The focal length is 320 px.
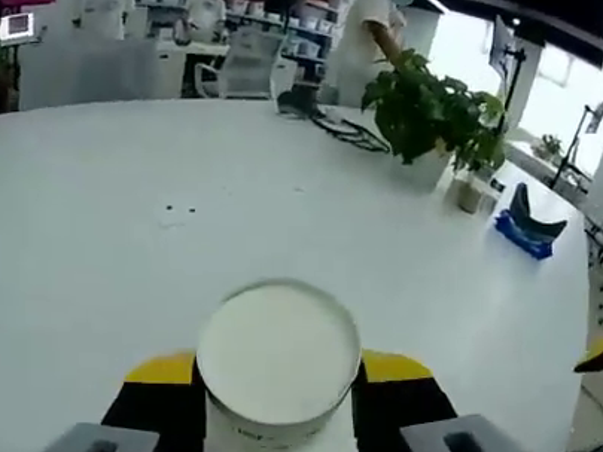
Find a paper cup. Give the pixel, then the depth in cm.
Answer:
(277, 365), 8.7 cm

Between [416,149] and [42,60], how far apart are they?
3.324ft

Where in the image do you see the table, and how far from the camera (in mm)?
[58,268], 273 mm

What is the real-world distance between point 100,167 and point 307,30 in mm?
5430

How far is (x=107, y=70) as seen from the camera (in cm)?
69.1

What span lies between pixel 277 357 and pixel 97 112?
836 millimetres

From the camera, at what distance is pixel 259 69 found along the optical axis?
2.126 meters

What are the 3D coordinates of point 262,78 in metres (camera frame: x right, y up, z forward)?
(-0.278, 1.115, 2.183)

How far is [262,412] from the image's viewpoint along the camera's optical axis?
0.245ft

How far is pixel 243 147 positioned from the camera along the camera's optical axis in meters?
0.664

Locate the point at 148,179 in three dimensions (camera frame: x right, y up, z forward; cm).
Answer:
(-25.0, 7.5, 46.9)

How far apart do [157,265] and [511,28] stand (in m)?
6.148

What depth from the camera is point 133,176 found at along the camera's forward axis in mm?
462

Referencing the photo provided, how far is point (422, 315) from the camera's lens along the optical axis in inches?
14.73

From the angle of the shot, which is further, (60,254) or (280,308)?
(60,254)

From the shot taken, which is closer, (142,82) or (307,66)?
(142,82)

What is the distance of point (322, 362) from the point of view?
0.297ft

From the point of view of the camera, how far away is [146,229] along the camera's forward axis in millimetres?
372

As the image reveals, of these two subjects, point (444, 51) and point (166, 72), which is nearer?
point (166, 72)
